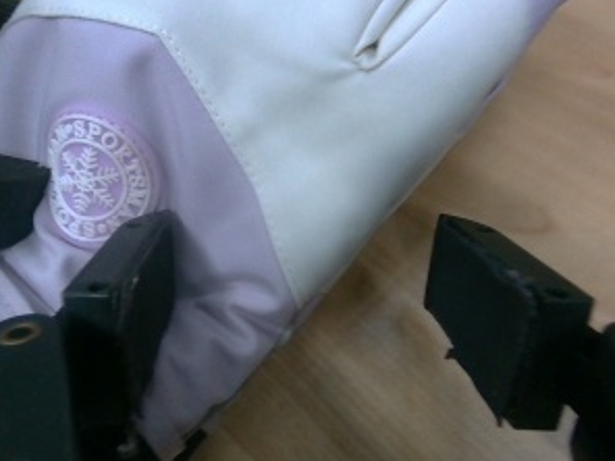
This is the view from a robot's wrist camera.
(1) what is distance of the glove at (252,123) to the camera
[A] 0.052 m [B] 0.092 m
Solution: [B]
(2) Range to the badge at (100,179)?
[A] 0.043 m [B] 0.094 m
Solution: [B]
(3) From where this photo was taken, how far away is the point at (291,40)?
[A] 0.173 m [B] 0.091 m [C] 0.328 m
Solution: [B]
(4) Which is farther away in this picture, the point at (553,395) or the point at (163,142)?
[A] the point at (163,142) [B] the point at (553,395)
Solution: [A]
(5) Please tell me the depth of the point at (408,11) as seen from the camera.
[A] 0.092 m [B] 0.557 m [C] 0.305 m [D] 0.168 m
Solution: [A]
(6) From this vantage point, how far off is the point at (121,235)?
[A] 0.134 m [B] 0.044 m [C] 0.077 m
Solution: [C]
